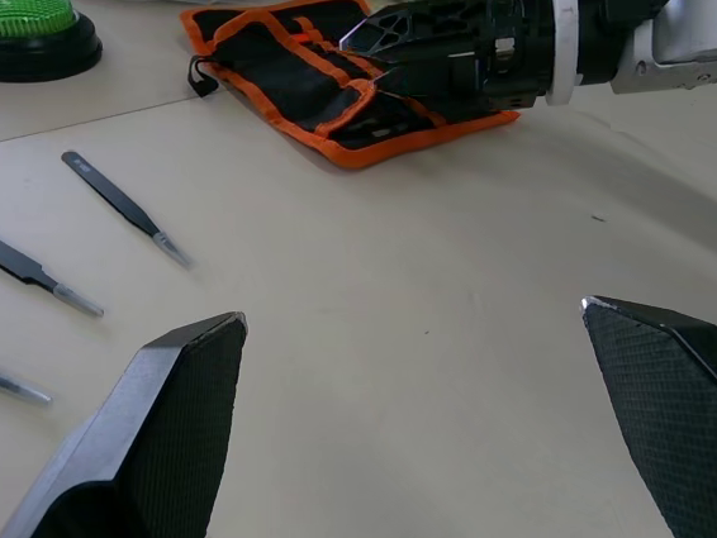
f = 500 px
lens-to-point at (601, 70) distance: 258 mm
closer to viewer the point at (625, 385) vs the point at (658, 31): the point at (625, 385)
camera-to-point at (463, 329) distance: 220 mm
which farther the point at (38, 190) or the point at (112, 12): the point at (112, 12)
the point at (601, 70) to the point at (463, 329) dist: 159 mm
